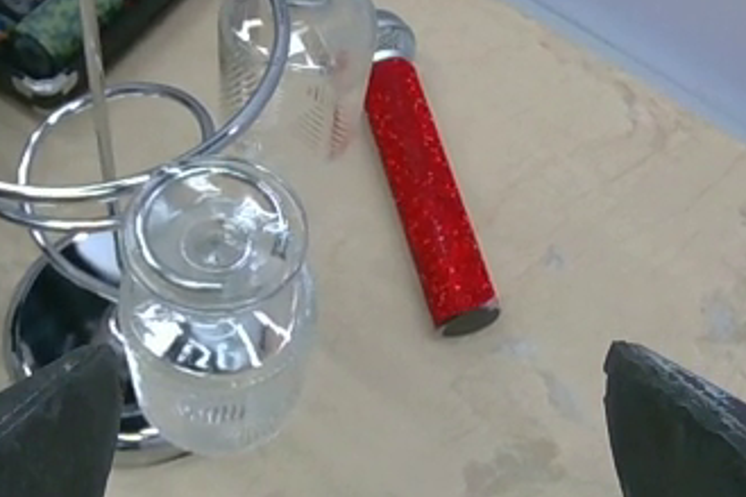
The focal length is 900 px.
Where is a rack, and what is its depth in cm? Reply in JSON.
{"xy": [44, 334], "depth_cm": 47.4}
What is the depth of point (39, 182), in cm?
54.3
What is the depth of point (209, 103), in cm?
59.0
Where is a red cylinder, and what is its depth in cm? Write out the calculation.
Pixel: (427, 187)
Endpoints: (388, 184), (449, 164)
Span in pixels = sqrt((449 - 388)^2 + (184 - 164)^2) = 64 px
Actual span ≈ 3.9 cm
Distance = focal length * actual span / span in pixels = 900 * 3.9 / 64 = 54.8 cm
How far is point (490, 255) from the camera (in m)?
0.559
